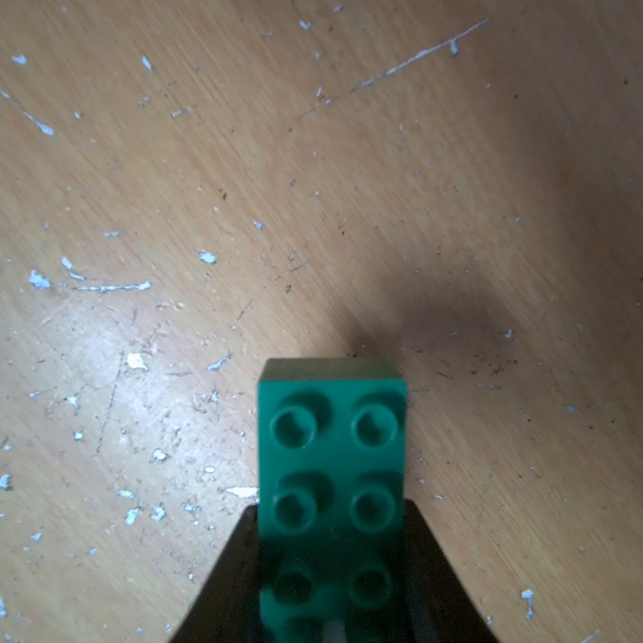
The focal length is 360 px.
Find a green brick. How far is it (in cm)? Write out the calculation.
Position in the image: (330, 405)
Edges: (261, 500), (402, 500)
Span in the image = 402 − 261 = 141 px
True span ≈ 3.1 cm
Depth = focal length × true span ÷ span in the image = 360 × 3.1 ÷ 141 = 7.9 cm
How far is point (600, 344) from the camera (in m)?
0.17
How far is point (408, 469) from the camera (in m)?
0.17
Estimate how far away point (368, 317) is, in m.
0.16
